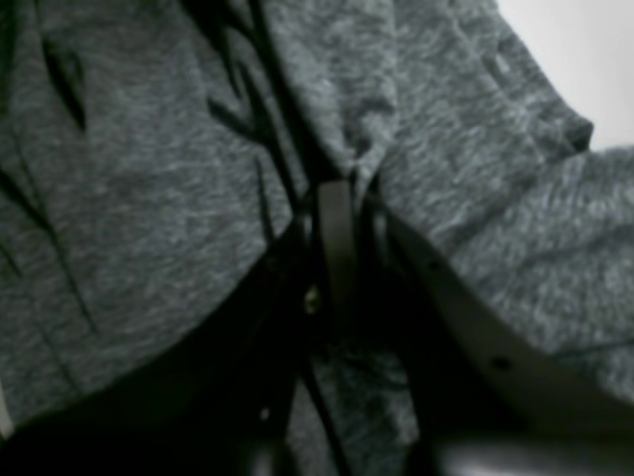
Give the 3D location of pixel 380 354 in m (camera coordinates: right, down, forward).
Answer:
(0.018, 0.033, 0.102)

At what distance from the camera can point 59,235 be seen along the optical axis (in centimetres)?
10.5

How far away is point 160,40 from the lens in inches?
4.77

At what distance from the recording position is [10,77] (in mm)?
118

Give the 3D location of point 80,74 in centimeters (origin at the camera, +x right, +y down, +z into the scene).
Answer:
(-6.9, -4.8, 11.4)

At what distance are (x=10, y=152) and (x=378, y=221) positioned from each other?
110 mm

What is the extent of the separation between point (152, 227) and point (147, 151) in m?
0.023

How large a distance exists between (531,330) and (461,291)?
0.185 ft

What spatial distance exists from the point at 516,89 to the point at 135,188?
129 millimetres

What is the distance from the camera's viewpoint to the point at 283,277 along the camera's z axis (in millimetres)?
78

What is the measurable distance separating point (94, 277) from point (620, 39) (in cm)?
20.2

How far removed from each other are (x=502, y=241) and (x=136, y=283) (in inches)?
4.30

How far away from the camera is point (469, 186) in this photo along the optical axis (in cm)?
11.4

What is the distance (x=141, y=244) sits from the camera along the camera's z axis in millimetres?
106

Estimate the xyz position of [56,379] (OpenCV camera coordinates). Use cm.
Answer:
(-7.3, 4.0, 10.9)

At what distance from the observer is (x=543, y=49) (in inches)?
5.20

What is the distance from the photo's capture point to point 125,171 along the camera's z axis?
0.356 feet

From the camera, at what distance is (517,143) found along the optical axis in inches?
4.54
